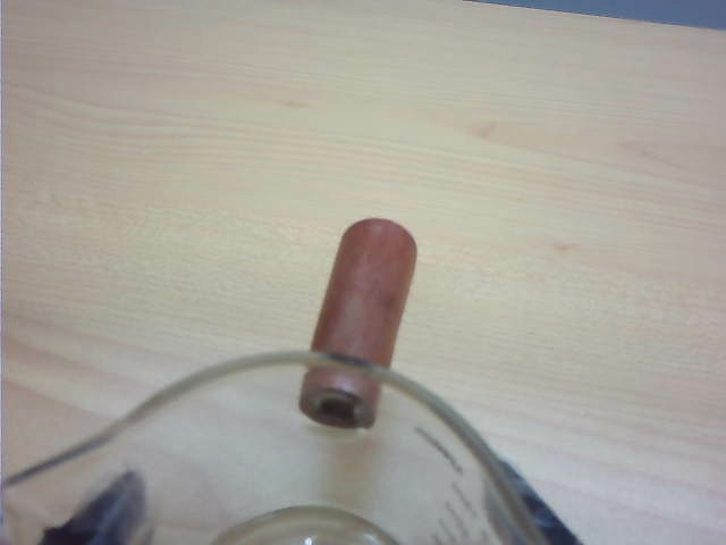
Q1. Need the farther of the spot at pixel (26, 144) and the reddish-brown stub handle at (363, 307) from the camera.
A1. The spot at pixel (26, 144), I'd say.

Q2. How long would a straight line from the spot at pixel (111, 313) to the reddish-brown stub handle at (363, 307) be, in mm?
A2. Around 91 mm.

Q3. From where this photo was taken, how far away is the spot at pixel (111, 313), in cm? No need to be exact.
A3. Estimated at 15 cm.

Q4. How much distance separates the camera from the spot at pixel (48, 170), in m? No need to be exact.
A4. The camera is 0.20 m from the spot at pixel (48, 170).

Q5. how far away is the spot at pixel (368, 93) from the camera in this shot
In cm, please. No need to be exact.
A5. It's roughly 26 cm from the lens.

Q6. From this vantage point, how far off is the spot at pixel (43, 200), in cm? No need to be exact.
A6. About 19 cm from the camera.

